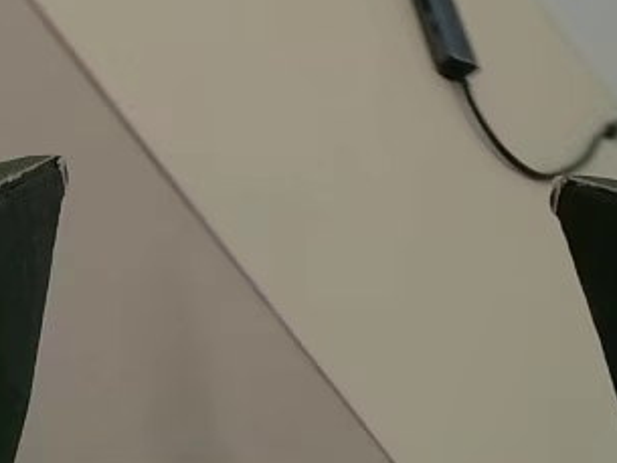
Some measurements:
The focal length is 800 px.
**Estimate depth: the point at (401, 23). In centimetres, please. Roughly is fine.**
44 cm

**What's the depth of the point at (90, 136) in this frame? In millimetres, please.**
250 mm

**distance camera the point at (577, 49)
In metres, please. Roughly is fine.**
0.56 m

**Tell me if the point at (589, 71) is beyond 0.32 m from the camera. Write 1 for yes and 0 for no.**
1

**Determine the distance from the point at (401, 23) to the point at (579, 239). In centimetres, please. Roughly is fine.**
36 cm

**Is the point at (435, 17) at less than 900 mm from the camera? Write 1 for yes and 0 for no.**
1

